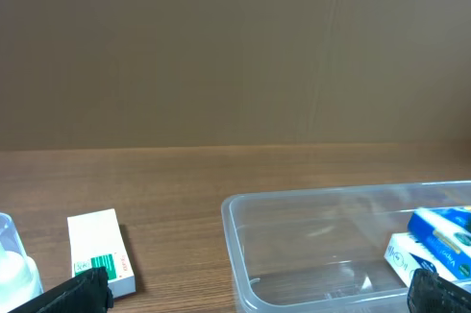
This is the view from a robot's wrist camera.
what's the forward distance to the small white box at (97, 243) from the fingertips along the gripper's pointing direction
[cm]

18 cm

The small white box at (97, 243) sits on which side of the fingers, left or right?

Left

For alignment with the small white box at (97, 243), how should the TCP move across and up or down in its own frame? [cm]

17 cm to the left, 13 cm down

